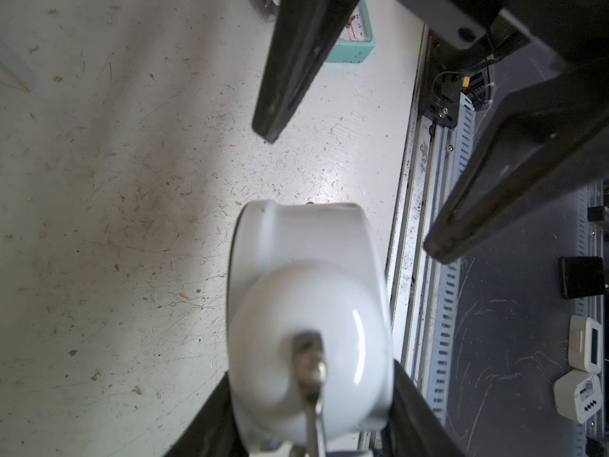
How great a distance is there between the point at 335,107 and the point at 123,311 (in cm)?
28.7

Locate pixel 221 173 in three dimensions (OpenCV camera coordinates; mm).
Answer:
(-80, -50, 252)

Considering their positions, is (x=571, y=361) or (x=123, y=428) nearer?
(x=123, y=428)

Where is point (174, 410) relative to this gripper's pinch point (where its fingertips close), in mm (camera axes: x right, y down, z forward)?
(-115, 95, 127)

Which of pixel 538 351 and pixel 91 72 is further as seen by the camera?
pixel 538 351

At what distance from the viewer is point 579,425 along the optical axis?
0.437 meters

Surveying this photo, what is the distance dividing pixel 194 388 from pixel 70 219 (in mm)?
164

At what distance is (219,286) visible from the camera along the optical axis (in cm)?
24.3

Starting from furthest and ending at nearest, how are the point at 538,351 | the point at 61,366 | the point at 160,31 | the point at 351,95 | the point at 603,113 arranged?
the point at 538,351, the point at 351,95, the point at 160,31, the point at 61,366, the point at 603,113

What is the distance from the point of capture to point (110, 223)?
21.7 centimetres

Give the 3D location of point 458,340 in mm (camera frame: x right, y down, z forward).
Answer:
(212, 144, 340)

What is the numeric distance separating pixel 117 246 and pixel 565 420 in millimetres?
710

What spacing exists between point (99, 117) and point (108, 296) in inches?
5.46

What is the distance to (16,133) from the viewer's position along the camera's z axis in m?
0.200

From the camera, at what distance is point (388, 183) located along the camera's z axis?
0.326m

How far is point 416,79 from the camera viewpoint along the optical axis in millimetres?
361

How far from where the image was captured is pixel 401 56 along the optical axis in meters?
0.352

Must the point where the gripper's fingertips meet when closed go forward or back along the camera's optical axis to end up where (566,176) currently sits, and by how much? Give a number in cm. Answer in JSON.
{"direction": "back", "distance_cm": 2.1}

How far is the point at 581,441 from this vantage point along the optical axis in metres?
0.435

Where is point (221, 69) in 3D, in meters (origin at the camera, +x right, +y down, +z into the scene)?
(-0.083, -0.150, 0.260)

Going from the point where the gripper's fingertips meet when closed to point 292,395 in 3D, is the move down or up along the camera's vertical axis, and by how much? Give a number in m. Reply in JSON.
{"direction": "up", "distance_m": 0.016}

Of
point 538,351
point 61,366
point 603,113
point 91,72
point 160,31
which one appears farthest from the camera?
point 538,351

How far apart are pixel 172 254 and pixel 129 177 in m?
0.071

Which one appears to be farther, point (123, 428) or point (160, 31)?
point (160, 31)

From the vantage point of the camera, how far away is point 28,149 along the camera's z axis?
202 mm

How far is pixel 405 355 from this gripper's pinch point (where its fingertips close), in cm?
26.5

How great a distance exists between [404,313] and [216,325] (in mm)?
222
